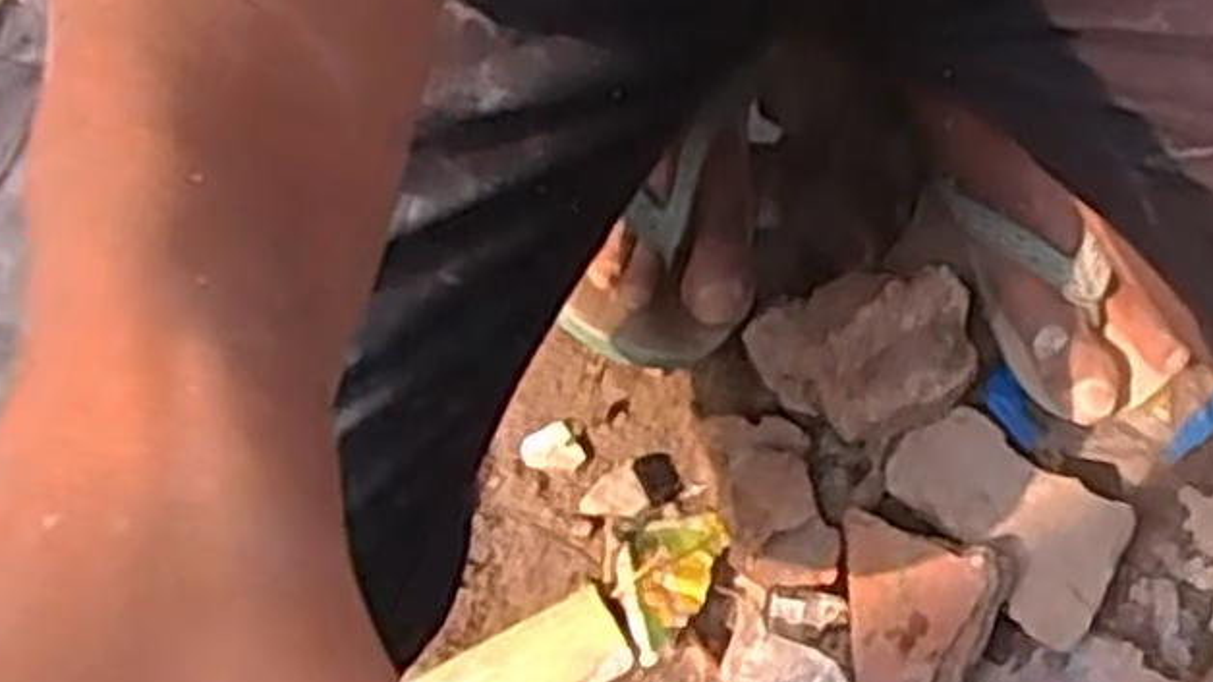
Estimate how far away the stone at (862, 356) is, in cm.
67.0
